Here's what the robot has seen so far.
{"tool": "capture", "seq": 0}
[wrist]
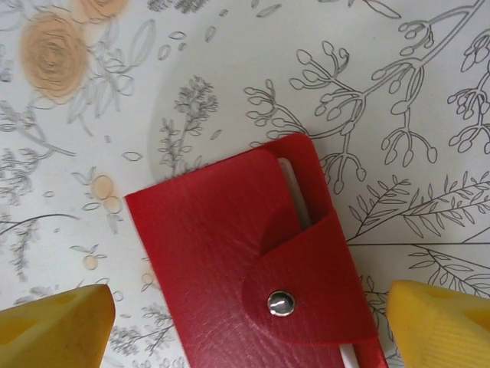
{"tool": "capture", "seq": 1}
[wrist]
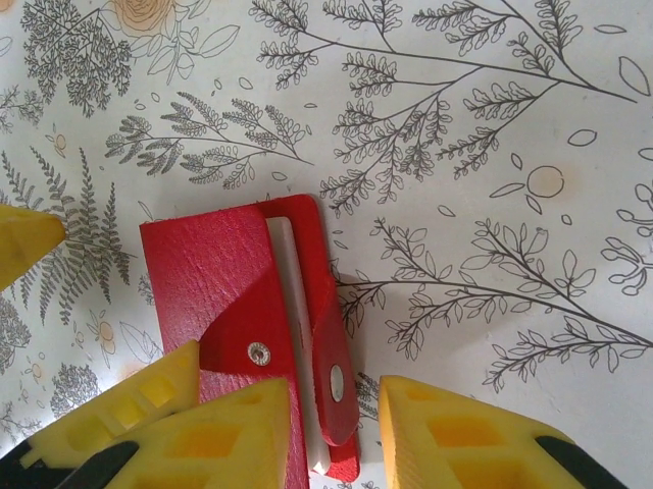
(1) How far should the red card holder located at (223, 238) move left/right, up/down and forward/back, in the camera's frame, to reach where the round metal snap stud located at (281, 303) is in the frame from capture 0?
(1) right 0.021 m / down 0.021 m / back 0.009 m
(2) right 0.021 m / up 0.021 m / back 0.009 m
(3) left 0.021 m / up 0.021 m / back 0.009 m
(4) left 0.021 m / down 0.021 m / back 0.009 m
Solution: 1
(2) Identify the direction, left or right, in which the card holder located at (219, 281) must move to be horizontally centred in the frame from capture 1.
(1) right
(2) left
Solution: 1
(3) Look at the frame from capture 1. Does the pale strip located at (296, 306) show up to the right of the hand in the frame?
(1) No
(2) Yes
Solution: 1
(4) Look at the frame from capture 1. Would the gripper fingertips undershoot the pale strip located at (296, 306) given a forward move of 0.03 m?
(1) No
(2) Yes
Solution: 2
